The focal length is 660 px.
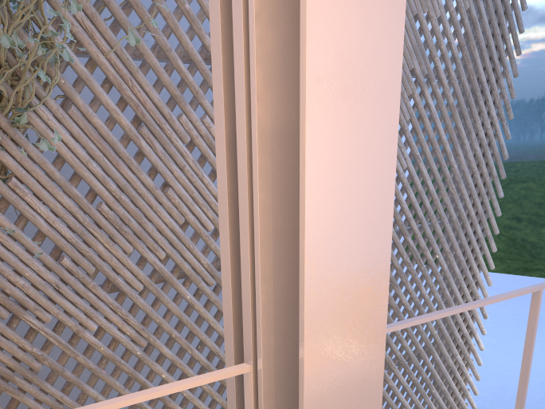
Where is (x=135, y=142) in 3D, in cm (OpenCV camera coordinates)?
(-48, -21, 253)

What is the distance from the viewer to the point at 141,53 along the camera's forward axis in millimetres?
2568

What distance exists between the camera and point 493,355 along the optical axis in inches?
291

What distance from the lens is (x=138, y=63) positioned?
13.3ft

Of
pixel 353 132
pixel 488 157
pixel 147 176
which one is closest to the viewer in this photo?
pixel 353 132

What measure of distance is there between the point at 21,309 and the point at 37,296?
0.07m

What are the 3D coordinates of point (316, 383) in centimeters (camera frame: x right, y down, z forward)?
(6, 21, 80)

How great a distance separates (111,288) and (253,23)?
1.89m

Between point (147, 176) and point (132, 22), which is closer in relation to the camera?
point (147, 176)

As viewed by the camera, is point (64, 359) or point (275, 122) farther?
point (64, 359)

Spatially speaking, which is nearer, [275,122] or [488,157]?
[275,122]

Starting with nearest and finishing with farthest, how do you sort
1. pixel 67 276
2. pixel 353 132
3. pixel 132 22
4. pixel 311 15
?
pixel 311 15, pixel 353 132, pixel 67 276, pixel 132 22

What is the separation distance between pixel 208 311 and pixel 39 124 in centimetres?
102

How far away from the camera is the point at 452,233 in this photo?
13.9 ft

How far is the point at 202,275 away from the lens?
277cm

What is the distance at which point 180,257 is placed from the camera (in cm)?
267

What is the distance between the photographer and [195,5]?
4.30 m

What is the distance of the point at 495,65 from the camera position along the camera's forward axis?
4.44 m

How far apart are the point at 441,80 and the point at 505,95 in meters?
0.73

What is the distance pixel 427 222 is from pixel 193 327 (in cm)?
190

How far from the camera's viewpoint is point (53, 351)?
3667 mm

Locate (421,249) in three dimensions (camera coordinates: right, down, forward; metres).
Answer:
(0.86, 0.26, 4.04)

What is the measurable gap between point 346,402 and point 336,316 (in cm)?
12
